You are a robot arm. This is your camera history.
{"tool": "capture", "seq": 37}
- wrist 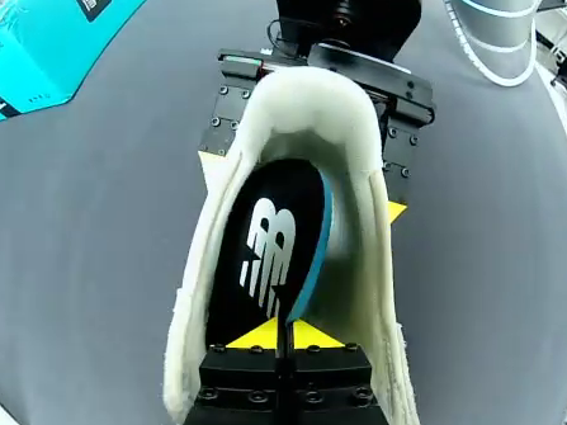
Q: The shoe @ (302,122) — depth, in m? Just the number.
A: 0.092
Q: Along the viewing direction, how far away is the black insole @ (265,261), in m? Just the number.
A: 0.110
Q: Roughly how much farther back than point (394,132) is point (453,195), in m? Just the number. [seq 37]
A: 0.049
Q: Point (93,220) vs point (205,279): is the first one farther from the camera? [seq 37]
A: Yes.
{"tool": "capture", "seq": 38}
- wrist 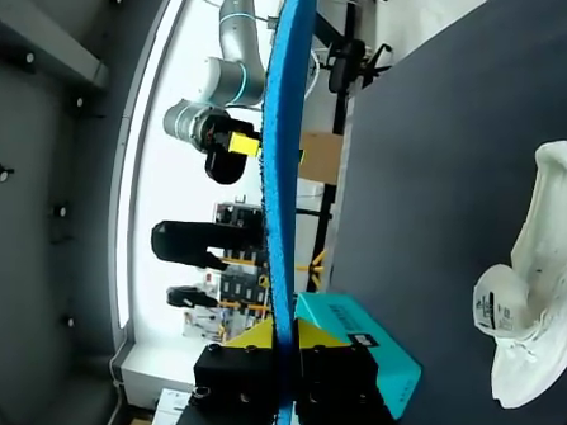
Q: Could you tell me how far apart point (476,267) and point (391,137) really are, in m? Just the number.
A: 0.425
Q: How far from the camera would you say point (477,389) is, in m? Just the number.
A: 0.244
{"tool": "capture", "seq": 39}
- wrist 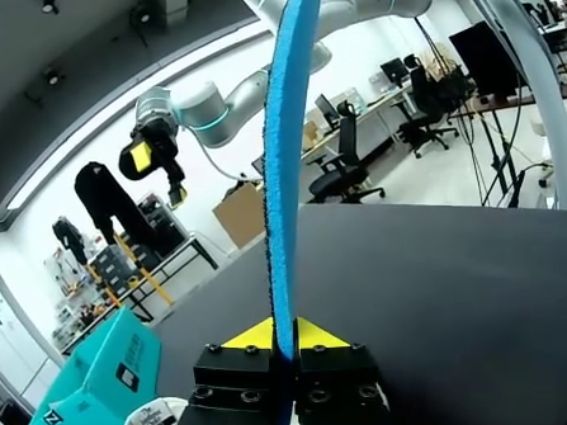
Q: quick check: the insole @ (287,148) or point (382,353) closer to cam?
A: insole @ (287,148)
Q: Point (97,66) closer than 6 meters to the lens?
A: Yes.
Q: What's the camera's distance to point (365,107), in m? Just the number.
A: 3.590
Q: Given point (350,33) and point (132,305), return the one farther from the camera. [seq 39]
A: point (350,33)
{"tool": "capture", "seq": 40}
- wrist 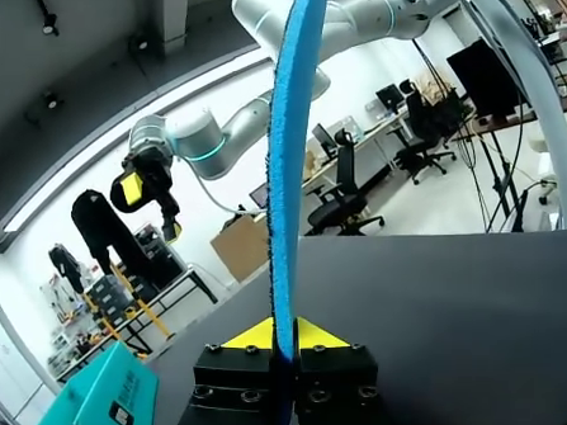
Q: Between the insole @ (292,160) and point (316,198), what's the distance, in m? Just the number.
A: 3.375
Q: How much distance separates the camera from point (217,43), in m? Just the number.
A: 3.016
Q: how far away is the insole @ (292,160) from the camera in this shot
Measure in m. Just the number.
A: 0.078
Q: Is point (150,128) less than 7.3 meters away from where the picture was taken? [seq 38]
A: Yes.
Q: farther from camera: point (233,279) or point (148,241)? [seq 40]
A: point (233,279)
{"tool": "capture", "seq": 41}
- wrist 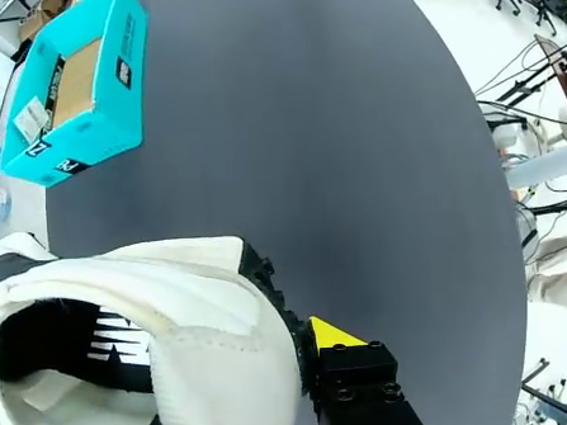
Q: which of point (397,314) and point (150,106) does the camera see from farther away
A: point (150,106)
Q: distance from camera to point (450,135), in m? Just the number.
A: 0.425
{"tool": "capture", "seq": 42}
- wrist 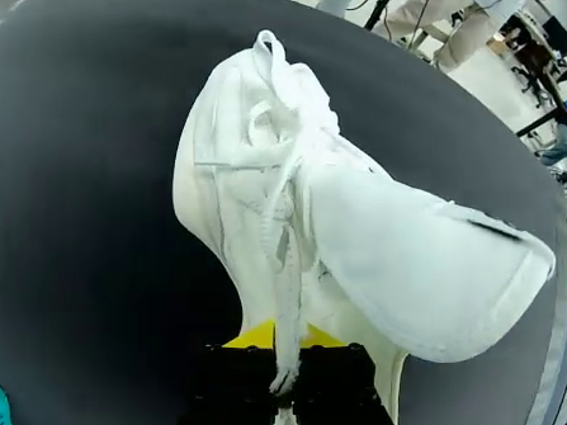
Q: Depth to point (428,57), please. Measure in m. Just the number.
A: 1.520
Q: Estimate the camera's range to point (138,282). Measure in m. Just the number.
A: 0.207
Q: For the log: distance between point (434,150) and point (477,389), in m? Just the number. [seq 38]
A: 0.438
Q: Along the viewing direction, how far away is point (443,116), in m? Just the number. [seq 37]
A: 0.212
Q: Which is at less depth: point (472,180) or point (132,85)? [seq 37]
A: point (472,180)
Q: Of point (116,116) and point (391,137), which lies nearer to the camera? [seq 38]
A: point (391,137)
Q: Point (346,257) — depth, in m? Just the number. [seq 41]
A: 0.403
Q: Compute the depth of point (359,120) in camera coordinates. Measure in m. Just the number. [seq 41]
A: 0.431
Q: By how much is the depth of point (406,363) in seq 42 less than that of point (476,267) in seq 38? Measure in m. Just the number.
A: 0.088
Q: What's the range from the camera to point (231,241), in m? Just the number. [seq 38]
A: 2.292
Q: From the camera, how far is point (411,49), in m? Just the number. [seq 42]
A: 1.471
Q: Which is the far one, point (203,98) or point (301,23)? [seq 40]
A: point (203,98)
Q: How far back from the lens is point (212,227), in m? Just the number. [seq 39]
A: 3.176
